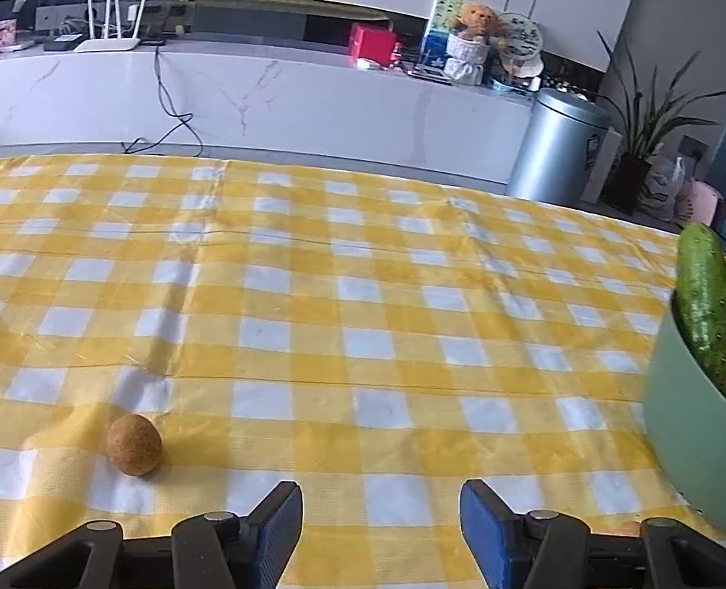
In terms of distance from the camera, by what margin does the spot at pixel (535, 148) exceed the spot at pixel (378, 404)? Roughly 131.4 centimeters.
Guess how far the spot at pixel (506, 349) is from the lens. Roughly 34.5 centimeters.
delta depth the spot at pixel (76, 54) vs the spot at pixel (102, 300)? Roughly 104.8 centimeters.
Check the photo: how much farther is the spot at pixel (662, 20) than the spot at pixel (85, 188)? Roughly 132.2 centimeters.
